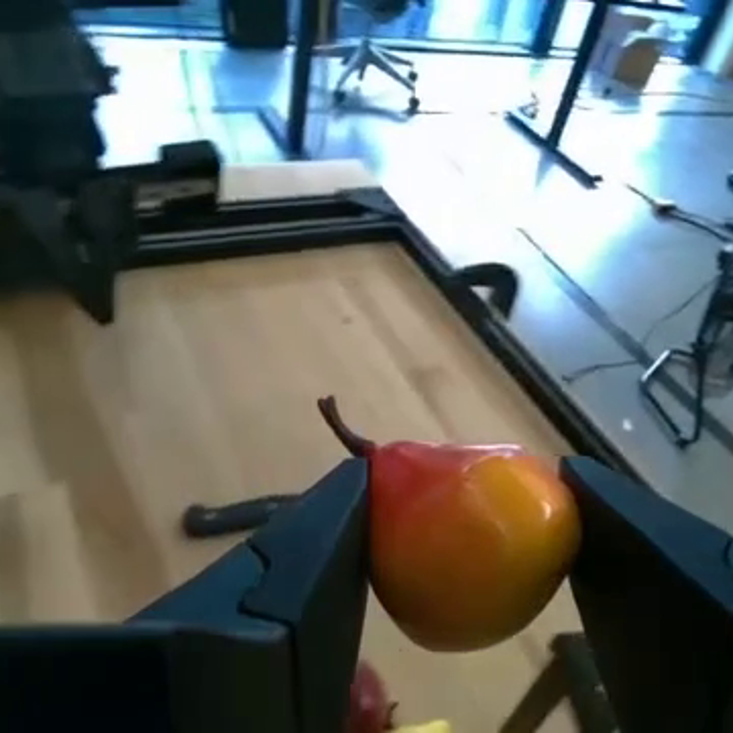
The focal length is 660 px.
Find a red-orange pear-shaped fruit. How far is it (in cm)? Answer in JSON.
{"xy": [473, 528], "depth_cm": 8.6}
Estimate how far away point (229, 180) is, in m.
0.726
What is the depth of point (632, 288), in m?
2.520
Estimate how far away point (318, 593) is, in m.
0.066
